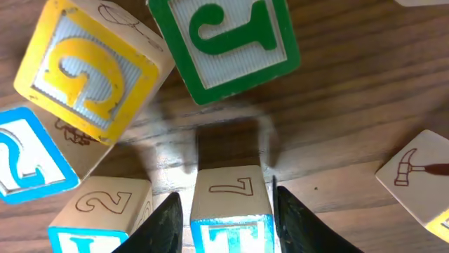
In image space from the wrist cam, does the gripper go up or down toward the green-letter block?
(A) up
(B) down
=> (A)
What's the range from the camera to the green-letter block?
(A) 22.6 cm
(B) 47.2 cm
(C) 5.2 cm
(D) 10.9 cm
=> (C)
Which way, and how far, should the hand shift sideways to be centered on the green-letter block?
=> Right by 0.2 cm.
